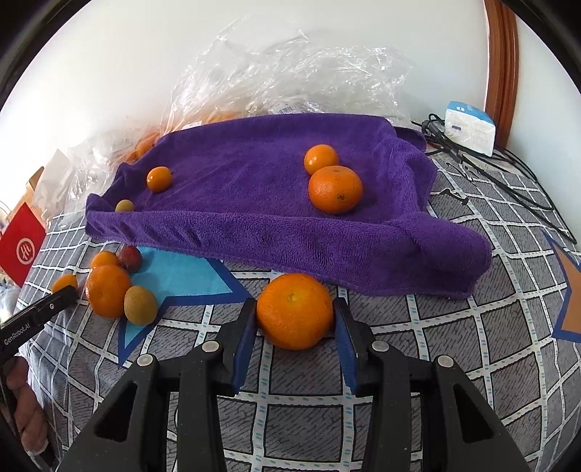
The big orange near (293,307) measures four centimetres across.
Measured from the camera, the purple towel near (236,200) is twenty centimetres away.
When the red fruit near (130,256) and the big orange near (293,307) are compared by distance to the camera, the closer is the big orange.
